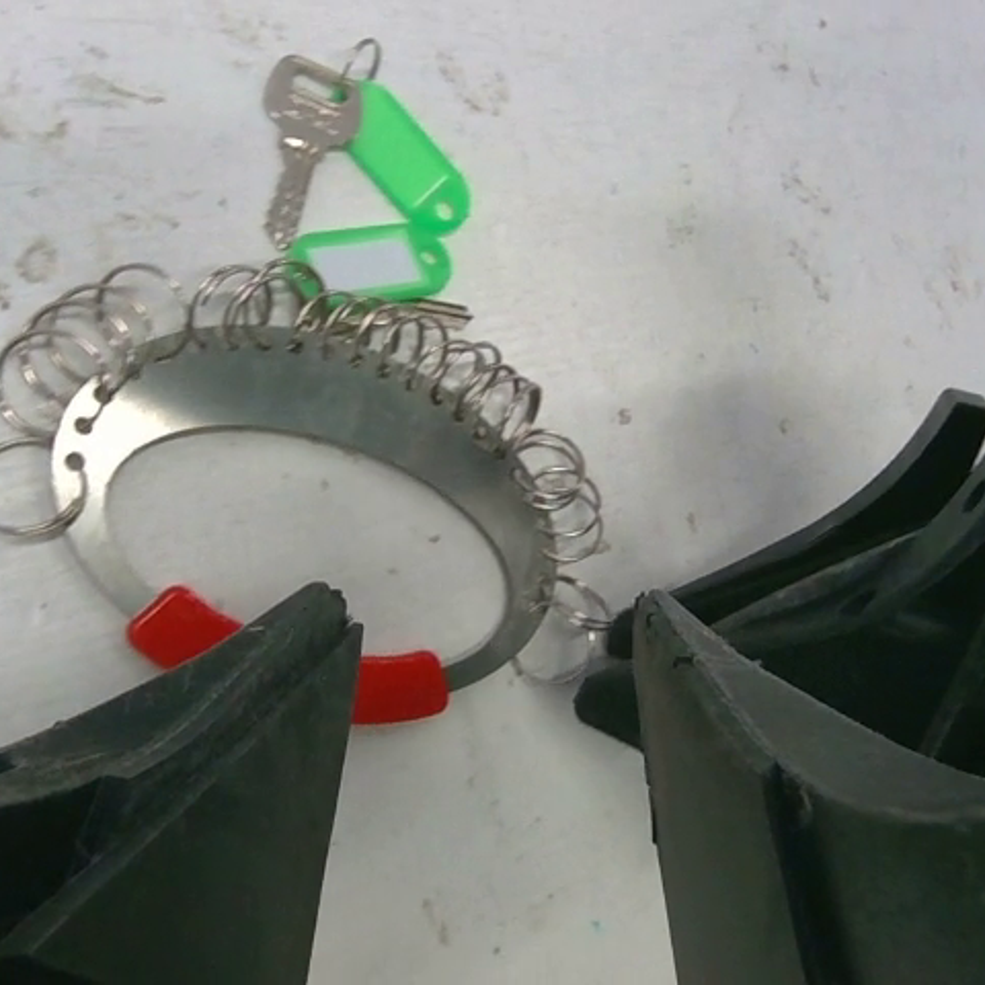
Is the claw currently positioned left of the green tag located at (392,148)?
no
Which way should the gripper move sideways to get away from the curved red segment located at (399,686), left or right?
right
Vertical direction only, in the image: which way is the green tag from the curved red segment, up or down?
up
